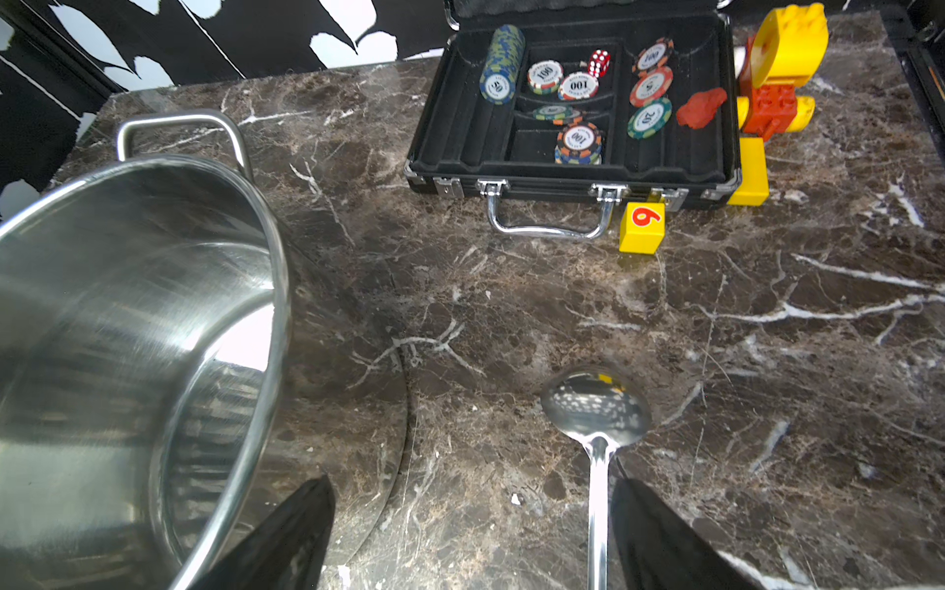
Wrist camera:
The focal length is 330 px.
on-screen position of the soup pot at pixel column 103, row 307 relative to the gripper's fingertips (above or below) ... above
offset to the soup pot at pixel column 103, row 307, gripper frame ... left 263 mm / down 20 mm / forward 146 mm
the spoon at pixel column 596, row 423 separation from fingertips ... 146 mm
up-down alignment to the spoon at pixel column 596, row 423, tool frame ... down 72 mm
